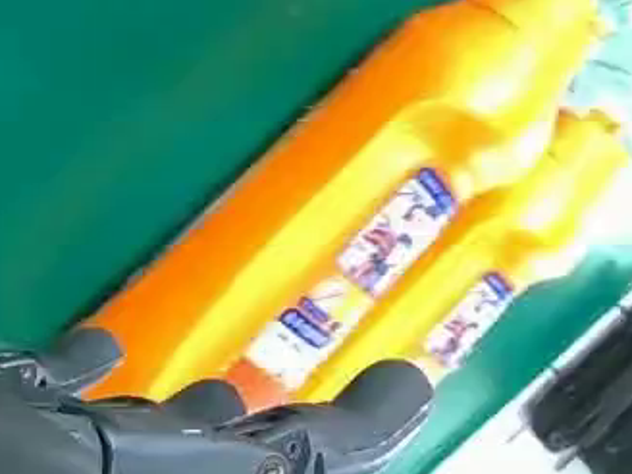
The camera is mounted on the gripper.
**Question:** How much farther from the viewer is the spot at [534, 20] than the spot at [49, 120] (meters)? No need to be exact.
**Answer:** 0.05

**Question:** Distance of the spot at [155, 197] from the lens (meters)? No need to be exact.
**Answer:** 0.32

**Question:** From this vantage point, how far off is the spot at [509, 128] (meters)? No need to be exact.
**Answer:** 0.32

